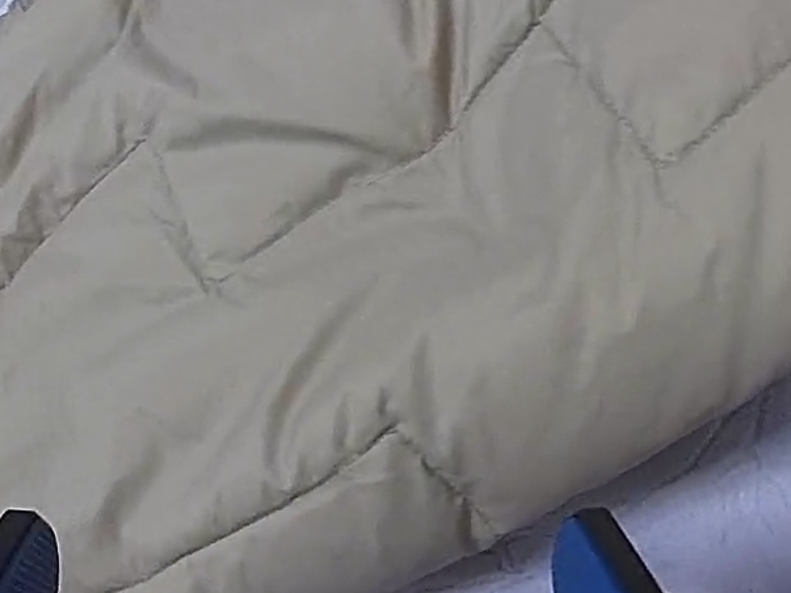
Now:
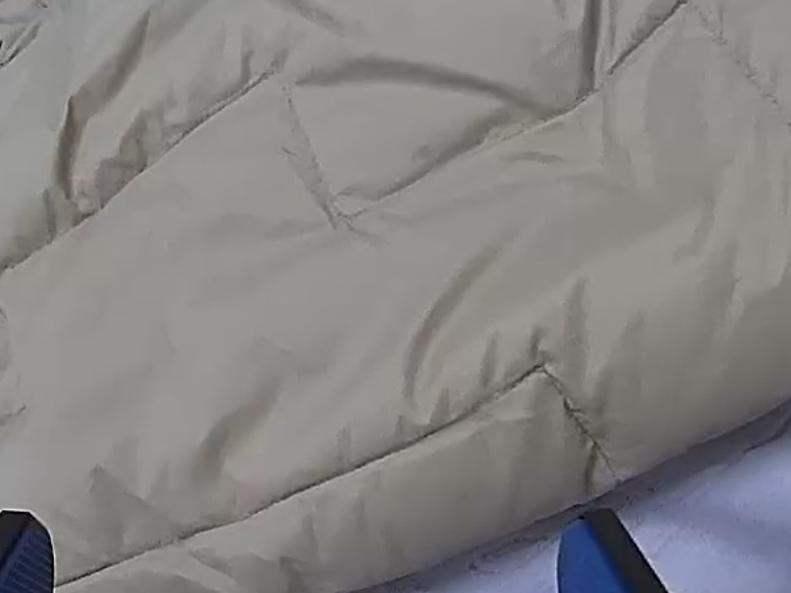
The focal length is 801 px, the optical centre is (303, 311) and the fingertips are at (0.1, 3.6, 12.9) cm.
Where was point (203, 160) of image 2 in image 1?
[90, 231]
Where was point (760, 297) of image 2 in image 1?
[614, 342]
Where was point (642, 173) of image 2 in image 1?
[495, 215]
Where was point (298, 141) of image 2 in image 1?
[169, 207]
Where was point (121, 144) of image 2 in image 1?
[18, 219]
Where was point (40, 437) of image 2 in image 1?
out of view
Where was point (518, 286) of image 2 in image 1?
[373, 345]
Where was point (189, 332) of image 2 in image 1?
[83, 403]
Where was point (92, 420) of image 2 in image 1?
[9, 489]
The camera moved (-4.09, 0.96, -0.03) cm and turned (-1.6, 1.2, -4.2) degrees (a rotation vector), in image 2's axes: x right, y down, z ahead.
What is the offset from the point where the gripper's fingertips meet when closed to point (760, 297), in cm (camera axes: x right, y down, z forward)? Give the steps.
In image 1: (614, 342)
Lens distortion: too large to triangulate
Estimated depth ≈ 16.0 cm
Right of the camera ≈ 10.3 cm
Down from the camera ≈ -0.3 cm
From the fingertips = (right, down, depth) − fingertips = (10.3, -0.3, 16.0) − (0.1, 3.6, 12.9) = (10.2, -3.9, 3.1) cm
Between the fingers? no
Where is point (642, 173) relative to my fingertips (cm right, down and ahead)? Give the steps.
In image 1: (495, 215)
Lens distortion: too large to triangulate
Estimated depth ≈ 18.2 cm
Right of the camera ≈ 8.3 cm
Down from the camera ≈ -3.4 cm
From the fingertips = (right, down, depth) − fingertips = (8.3, -3.4, 18.2) − (0.1, 3.6, 12.9) = (8.2, -7.0, 5.3) cm
Between the fingers? no
